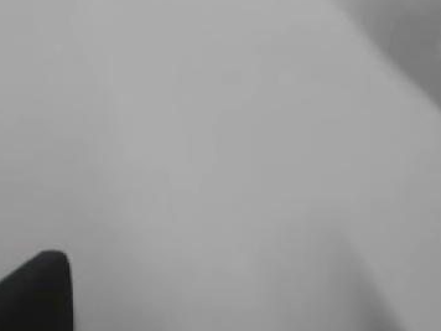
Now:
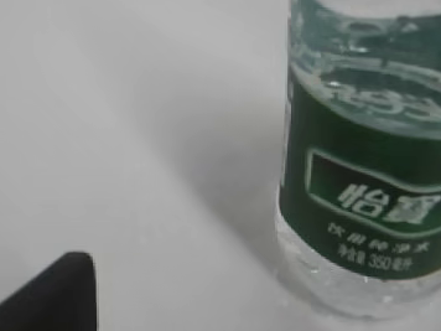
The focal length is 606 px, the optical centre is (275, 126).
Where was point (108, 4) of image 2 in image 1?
out of view
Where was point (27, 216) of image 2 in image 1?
[239, 40]
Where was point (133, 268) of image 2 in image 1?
[323, 89]
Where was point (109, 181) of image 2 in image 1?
[304, 25]
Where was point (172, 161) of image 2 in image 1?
[357, 17]
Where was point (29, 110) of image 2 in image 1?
out of view
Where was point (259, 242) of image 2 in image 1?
[432, 87]
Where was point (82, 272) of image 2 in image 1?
on the gripper
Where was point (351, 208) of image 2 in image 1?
out of view
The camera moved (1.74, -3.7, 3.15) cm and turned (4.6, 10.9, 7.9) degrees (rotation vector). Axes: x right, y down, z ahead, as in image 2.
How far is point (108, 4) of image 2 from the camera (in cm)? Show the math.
Same point in image 1: out of view, so can't triangulate
Depth ≈ 28.8 cm
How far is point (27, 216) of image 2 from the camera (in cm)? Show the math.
Same point in image 1: (239, 40)
Lens distortion: small
With the camera's turn undone = (239, 40) rotated by (-4.6, -10.9, -7.9) degrees = (113, 101)
Shift in y = 101 - 216 = -115 px
Pixels from centre = 101 - 126 = -25 px
Depth = (focal length * move down - pixels from centre * move ahead) / shift = (606 * (-3.7) - (-25) * 3.15) / (-115) = (-2242.2 - (-78.75)) / (-115) = -2163.45 / (-115) = 18.8 cm
